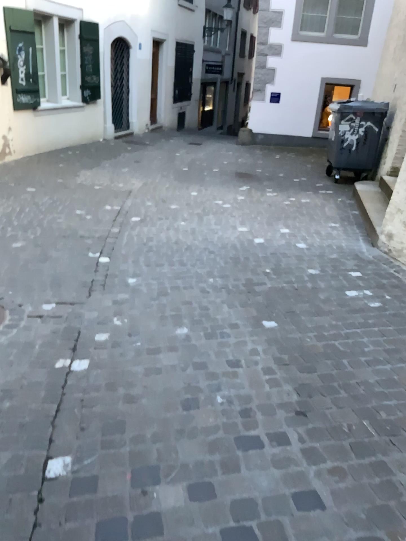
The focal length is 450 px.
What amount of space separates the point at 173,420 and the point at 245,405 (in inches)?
13.5

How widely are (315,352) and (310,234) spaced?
8.53 ft

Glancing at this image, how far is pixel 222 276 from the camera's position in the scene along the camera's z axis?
3.77 metres

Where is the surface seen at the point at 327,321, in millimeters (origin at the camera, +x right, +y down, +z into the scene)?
(824, 372, 2961)

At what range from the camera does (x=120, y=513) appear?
152 cm

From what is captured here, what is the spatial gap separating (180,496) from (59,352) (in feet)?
4.14

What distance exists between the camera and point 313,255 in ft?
14.1

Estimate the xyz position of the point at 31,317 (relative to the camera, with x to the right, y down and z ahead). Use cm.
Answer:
(-113, 35, 300)

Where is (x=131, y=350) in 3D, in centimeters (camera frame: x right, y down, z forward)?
(-41, 50, 262)

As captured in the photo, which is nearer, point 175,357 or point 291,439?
point 291,439

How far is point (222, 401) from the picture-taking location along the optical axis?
2143mm

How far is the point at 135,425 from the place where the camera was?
198 centimetres

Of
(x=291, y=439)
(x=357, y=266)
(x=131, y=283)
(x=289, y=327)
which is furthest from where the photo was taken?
(x=357, y=266)

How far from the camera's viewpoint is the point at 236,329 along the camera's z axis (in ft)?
9.40

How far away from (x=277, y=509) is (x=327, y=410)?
63 cm

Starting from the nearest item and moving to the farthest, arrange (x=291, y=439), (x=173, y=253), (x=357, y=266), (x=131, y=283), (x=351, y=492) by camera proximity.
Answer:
(x=351, y=492) < (x=291, y=439) < (x=131, y=283) < (x=357, y=266) < (x=173, y=253)

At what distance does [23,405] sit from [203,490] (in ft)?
3.16

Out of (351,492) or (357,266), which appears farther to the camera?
(357,266)

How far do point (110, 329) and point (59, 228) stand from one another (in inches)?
97.2

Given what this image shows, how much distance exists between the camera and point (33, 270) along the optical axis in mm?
3811

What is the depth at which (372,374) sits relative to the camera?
235cm

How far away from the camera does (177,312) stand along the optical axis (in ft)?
10.2

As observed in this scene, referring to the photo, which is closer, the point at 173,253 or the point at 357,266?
the point at 357,266
